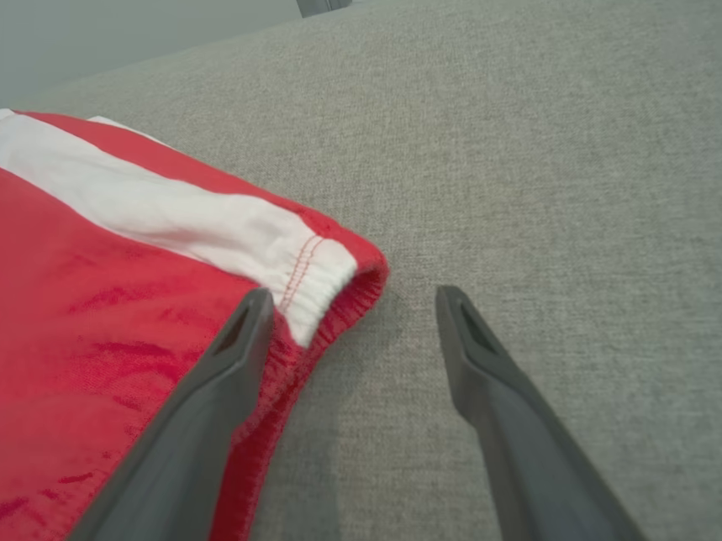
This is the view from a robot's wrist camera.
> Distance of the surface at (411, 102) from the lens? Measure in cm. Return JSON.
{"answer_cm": 16.8}
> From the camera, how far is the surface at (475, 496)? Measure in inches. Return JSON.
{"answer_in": 3.7}
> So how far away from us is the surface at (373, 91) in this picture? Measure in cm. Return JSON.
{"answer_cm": 17.8}
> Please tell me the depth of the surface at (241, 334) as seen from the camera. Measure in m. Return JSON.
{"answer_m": 0.088}
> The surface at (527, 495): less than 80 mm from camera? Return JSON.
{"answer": true}
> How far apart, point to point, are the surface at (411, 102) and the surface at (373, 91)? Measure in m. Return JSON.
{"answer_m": 0.020}
